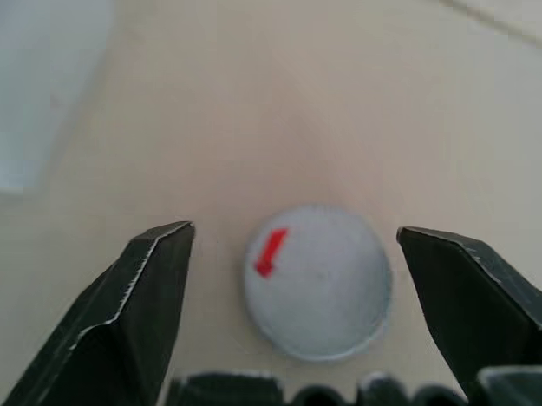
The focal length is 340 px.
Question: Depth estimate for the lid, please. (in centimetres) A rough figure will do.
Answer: 11

